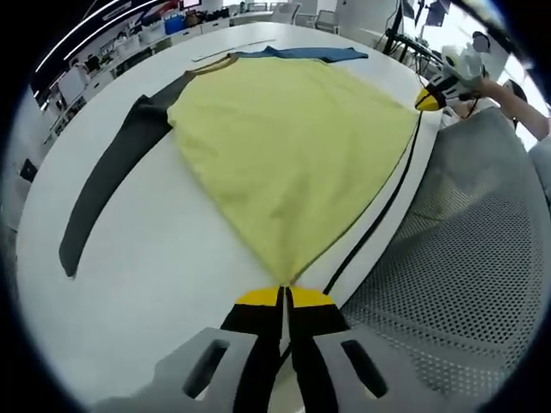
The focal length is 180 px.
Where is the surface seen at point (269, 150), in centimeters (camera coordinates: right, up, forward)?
(-1.5, 6.0, 18.0)

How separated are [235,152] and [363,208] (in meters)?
0.138

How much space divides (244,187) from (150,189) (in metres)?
0.111

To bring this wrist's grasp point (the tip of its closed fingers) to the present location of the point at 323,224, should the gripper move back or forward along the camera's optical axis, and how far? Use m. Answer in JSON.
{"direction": "forward", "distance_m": 0.026}

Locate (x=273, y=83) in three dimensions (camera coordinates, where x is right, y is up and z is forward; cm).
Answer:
(-1.7, 20.7, 24.9)

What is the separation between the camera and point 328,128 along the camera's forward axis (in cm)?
20.1

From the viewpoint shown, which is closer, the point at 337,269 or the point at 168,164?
the point at 337,269

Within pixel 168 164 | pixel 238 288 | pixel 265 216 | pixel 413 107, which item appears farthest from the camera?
pixel 413 107

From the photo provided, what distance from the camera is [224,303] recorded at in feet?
0.396

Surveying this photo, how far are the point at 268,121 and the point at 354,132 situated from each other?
0.107 metres

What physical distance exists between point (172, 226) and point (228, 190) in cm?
6.3

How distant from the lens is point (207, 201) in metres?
0.155

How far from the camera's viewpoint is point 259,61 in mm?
298

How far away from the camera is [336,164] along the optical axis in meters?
0.178

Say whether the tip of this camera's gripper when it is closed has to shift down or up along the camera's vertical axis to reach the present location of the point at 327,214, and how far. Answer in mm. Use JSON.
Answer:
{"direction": "up", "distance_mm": 45}

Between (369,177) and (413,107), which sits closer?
(369,177)

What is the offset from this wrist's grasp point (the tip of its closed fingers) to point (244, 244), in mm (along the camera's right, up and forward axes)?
(-28, 21, 17)

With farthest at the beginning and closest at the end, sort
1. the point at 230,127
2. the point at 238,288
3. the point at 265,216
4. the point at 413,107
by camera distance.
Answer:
the point at 413,107, the point at 230,127, the point at 265,216, the point at 238,288

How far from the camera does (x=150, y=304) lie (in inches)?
4.40

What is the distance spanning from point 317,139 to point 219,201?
124 millimetres

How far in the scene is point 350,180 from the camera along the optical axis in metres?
0.171

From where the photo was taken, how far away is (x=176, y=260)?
132mm

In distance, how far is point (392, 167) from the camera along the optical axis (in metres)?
0.184

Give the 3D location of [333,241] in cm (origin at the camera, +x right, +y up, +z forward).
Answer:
(4.1, -2.7, 14.5)

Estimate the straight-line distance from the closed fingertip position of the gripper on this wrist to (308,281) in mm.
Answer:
24

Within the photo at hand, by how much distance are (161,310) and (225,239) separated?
0.089 meters
